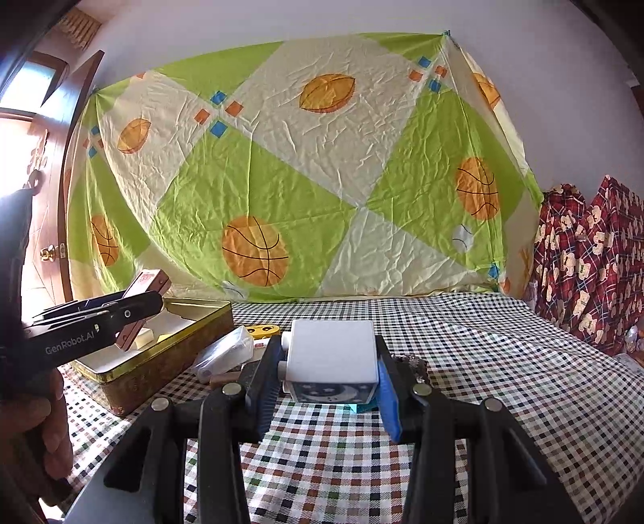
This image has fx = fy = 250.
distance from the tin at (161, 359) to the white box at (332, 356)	24.6 centimeters.
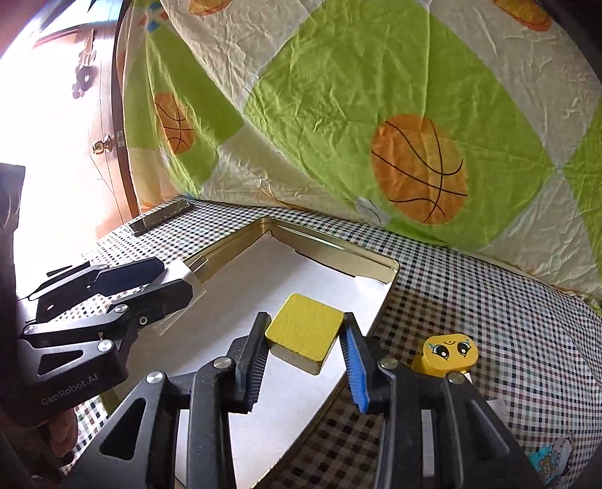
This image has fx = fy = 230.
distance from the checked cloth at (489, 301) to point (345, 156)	30.2 centimeters.
